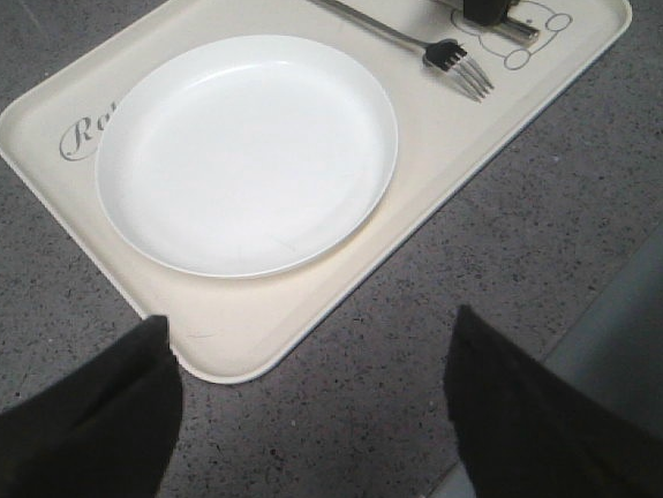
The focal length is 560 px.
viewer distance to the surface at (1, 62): 0.428 m
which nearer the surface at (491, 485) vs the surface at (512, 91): The surface at (491, 485)
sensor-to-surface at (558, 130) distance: 0.353 m
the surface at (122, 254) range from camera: 0.332 m
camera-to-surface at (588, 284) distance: 0.303 m
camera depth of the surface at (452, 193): 0.330 m
